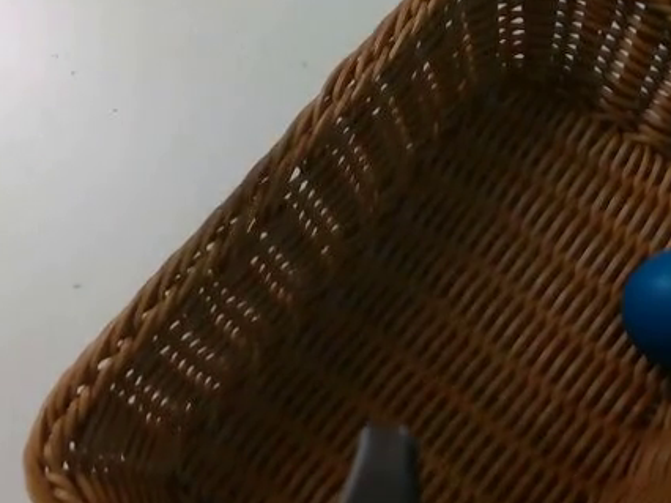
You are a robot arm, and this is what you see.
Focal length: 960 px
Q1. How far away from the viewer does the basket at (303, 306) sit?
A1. Approximately 389 mm.

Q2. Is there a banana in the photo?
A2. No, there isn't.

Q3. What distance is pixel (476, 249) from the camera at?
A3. It's 395 mm away.

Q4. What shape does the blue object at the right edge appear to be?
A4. The visible part of the blue object looks rounded.

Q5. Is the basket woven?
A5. Yes, the basket is woven.

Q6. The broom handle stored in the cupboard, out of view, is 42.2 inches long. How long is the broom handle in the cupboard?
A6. The broom handle is 42.2 inches long.

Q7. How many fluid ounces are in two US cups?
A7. There are 16 US fluid ounces in two US cups.

